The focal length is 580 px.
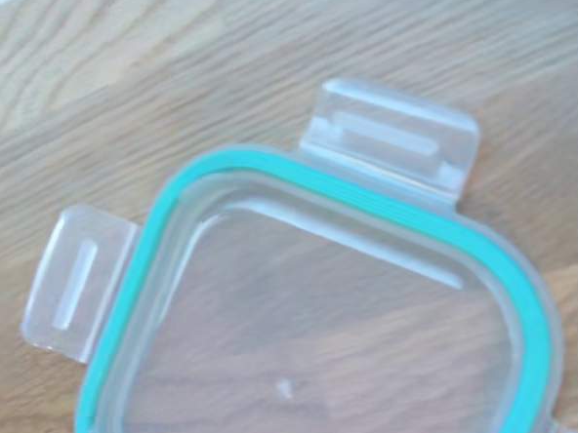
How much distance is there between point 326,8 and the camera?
184 mm

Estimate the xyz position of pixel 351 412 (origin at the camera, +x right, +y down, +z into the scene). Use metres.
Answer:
(0.018, 0.056, 0.168)

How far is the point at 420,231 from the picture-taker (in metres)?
0.166

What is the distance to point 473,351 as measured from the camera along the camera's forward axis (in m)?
0.158

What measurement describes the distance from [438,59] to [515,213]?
49mm

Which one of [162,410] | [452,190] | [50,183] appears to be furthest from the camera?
[50,183]

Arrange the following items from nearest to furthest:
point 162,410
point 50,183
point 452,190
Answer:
point 452,190
point 162,410
point 50,183

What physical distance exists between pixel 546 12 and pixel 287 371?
4.96 inches

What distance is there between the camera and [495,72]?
0.537 feet

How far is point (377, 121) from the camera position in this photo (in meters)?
0.174

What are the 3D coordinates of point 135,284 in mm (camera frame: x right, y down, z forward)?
(-51, 22, 195)

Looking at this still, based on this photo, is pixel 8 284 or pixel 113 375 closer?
pixel 113 375

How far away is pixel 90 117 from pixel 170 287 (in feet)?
0.228

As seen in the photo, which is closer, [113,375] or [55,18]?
[113,375]

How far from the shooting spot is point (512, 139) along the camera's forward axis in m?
0.160

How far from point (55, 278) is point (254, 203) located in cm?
8.0

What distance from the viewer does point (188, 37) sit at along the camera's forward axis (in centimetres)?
20.1

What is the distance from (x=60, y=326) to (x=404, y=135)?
13.4 centimetres

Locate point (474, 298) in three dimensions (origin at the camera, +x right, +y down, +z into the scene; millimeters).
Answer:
(51, 23, 159)

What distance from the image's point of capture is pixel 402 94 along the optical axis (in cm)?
17.2

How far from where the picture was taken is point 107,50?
21.3 centimetres

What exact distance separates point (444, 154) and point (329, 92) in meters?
0.041

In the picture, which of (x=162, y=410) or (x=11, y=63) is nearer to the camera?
(x=162, y=410)
